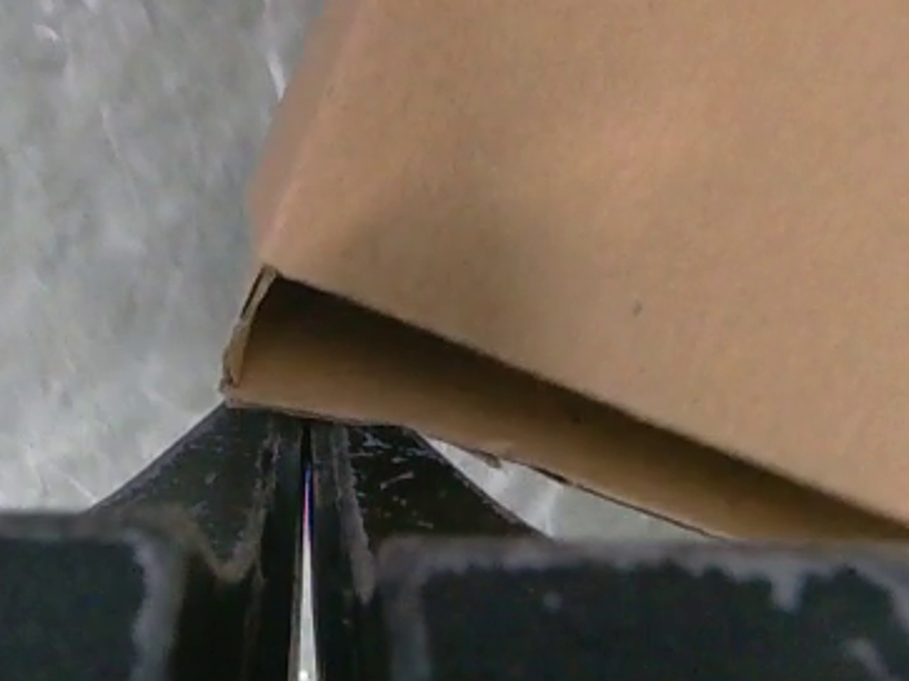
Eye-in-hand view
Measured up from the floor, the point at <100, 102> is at 0.0 centimeters.
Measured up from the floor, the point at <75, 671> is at 13.1 centimeters.
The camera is 15.8 centimeters above the floor.
